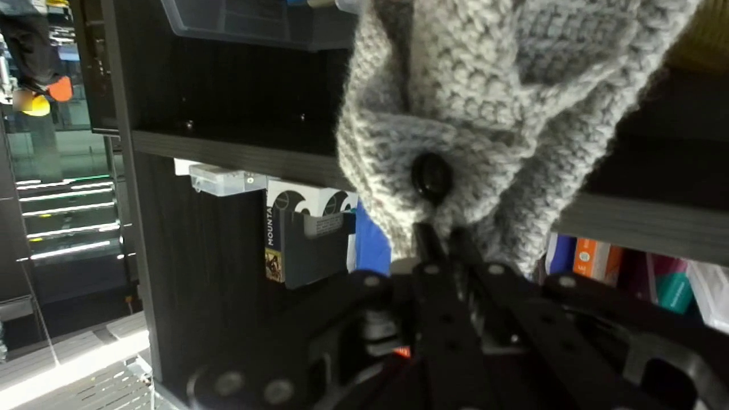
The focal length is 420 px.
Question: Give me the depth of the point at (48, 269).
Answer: 415.6 centimetres.

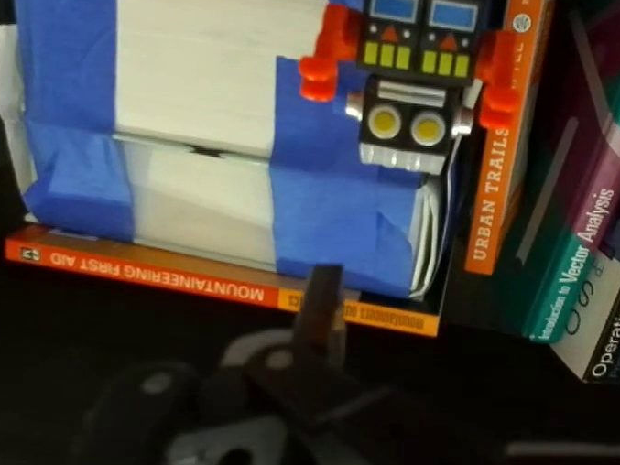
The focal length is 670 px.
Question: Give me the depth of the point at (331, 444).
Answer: 9.4 centimetres.

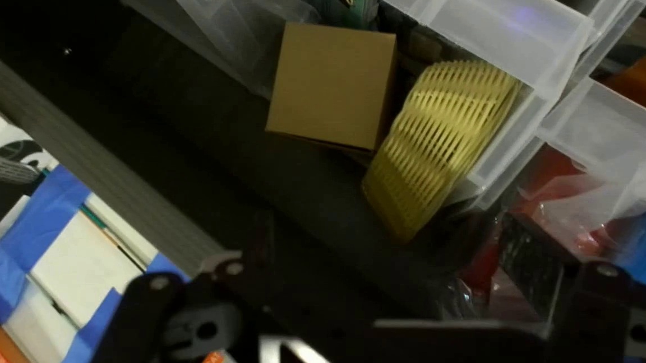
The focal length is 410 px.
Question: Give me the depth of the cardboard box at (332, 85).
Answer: 36.2 centimetres.

